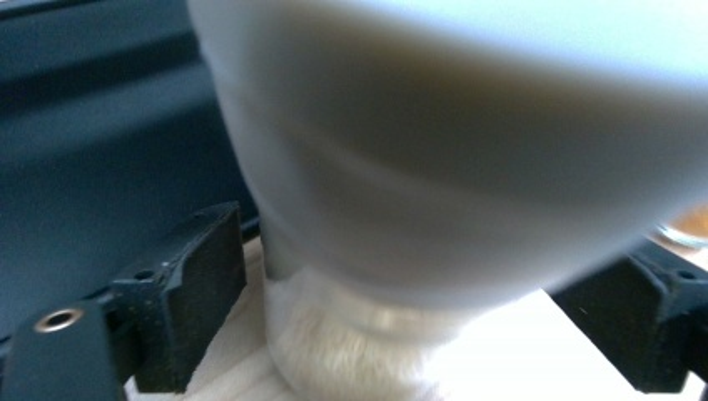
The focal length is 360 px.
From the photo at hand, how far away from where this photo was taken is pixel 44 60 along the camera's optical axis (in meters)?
0.186

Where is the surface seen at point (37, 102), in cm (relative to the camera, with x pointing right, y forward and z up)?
(-15.1, 17.2, 4.7)

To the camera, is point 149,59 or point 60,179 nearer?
point 60,179

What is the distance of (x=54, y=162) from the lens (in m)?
0.156

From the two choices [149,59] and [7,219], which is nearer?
[7,219]

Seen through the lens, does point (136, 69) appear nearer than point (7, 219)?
No

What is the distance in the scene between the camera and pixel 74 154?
0.159m

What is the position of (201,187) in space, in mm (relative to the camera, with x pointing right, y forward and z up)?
(-67, 158, 6)

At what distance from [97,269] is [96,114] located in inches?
3.39

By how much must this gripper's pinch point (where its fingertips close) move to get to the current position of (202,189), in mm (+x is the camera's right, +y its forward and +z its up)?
(-75, 44, 12)

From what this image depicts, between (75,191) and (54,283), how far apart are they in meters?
0.042

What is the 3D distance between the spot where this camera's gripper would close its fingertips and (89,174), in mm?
132

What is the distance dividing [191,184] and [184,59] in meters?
0.085

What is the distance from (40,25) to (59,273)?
156 millimetres

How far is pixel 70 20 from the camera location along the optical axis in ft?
0.674

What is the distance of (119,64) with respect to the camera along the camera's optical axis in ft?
0.627

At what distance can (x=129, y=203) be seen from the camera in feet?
0.497

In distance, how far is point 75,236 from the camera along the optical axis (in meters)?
0.142

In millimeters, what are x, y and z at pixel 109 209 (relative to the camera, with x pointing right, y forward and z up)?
(-101, 149, -4)

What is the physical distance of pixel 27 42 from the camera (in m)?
0.192

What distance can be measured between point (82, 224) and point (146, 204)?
0.080 feet

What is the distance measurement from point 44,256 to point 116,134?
0.199 ft

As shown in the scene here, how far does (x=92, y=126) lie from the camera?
0.552ft
